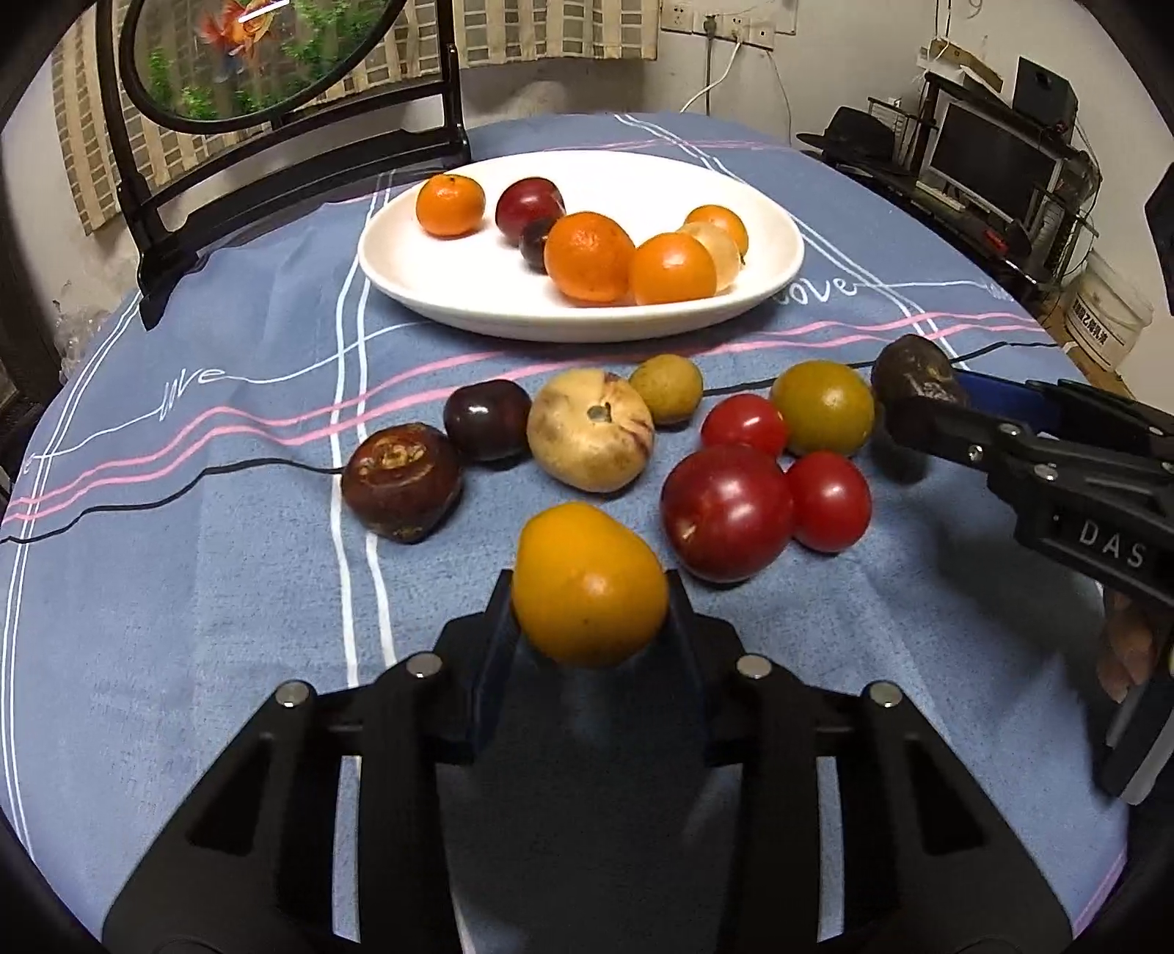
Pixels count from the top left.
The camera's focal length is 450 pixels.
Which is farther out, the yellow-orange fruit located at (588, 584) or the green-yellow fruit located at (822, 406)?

Between the yellow-orange fruit located at (588, 584) and the green-yellow fruit located at (822, 406), the more distant from the lens is the green-yellow fruit.

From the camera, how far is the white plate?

The z-distance from the camera to the white plate is 21.8 centimetres.

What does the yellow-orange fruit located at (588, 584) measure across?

Edge to edge, the yellow-orange fruit located at (588, 584) spans 4.0 centimetres.

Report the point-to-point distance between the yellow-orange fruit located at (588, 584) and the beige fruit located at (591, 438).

The vector from the yellow-orange fruit located at (588, 584) to the beige fruit located at (591, 438) has a length of 5.1 centimetres.

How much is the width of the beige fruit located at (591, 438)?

The span of the beige fruit located at (591, 438) from edge to edge is 4.0 centimetres.

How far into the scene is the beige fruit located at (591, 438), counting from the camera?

The range from the camera to the beige fruit located at (591, 438) is 13.4 centimetres.

